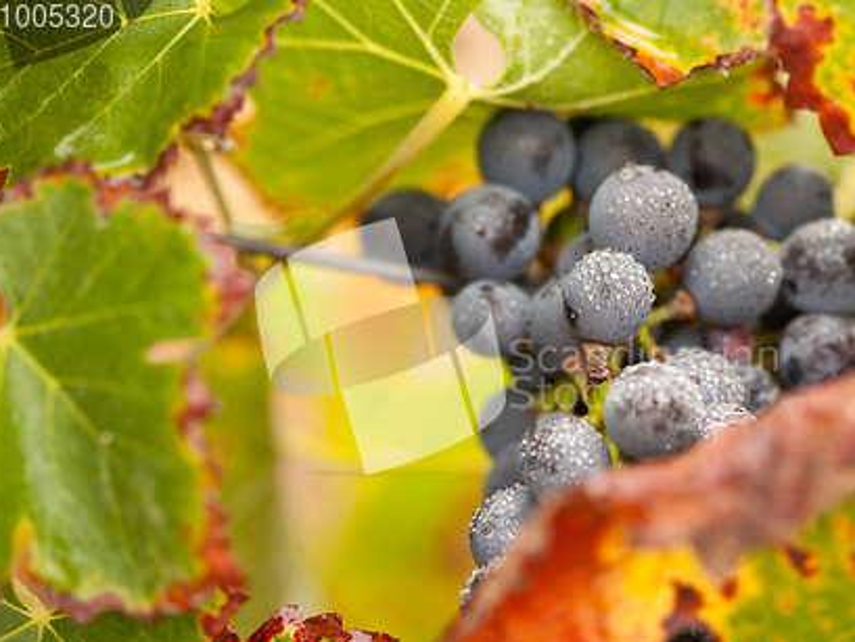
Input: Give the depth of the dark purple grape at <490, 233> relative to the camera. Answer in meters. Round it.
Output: 0.16 meters.
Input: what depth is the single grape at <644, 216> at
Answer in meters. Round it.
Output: 0.14 meters.
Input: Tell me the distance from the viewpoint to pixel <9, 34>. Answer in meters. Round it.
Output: 0.15 meters.
